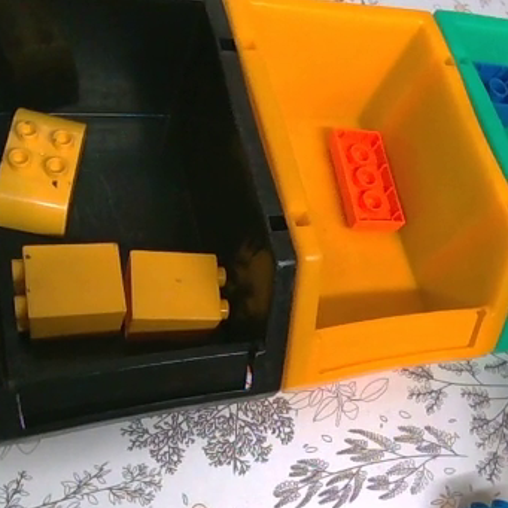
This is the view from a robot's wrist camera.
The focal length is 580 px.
Pick the nearer of the yellow-orange bin and the yellow-orange lego near (43, 146). The yellow-orange lego.
how long the yellow-orange lego near (43, 146) in real life 2.2 inches.
Tell me the actual length of the yellow-orange bin. 7.1 inches.
the yellow-orange lego near (43, 146) how wide 1.2 inches.
